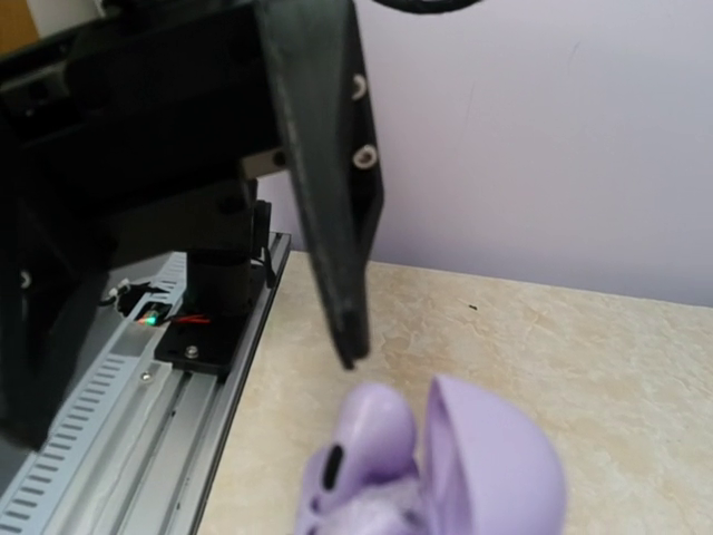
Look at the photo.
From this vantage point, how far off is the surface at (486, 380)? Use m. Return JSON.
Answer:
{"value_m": 0.521}
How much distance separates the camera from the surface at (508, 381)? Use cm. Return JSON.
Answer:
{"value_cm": 52.3}
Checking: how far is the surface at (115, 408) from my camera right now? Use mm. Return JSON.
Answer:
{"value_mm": 419}
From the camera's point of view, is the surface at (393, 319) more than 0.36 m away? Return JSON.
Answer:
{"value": true}
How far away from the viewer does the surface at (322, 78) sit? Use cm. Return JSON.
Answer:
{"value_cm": 10.7}
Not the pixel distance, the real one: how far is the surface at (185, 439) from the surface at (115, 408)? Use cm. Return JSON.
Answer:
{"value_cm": 6.5}
